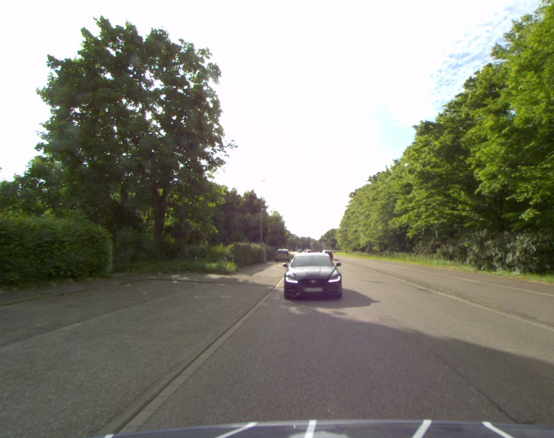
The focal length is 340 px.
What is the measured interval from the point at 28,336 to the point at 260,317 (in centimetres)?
449

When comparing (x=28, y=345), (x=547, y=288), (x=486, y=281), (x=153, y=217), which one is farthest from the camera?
(x=153, y=217)

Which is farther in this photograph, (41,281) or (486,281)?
(486,281)

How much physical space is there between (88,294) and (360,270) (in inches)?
948

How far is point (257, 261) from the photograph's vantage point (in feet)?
103

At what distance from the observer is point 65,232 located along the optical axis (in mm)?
12844

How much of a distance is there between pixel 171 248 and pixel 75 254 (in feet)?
25.5

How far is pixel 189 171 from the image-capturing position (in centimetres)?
2075

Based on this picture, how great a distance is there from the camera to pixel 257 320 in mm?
8147

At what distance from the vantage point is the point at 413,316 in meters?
9.03

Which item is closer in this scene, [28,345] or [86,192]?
[28,345]

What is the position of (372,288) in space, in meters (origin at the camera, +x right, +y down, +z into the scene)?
(4.72, 3.40, 15.80)

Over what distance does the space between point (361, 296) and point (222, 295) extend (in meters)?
5.44

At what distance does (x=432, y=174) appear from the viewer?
20.8 meters

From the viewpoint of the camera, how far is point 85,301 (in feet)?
33.4

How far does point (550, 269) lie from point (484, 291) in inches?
141

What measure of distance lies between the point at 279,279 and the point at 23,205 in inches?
669

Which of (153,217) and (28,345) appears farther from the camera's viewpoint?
(153,217)

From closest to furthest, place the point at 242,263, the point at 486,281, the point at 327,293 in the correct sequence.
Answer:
the point at 327,293 < the point at 486,281 < the point at 242,263

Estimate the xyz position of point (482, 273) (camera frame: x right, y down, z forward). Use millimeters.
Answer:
(12357, 3241, 18838)

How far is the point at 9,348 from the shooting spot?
5744 mm

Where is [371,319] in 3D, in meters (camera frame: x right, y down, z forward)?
(2.53, 2.66, 8.58)

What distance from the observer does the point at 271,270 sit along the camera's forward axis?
24496 mm
